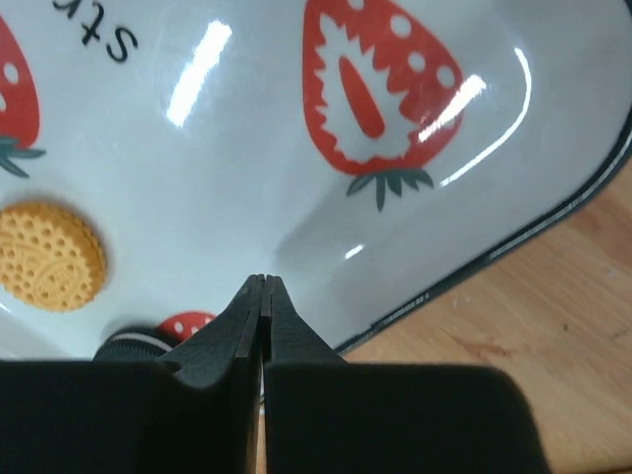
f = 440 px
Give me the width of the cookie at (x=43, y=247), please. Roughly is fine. 5 cm
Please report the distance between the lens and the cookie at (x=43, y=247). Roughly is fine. 17 cm
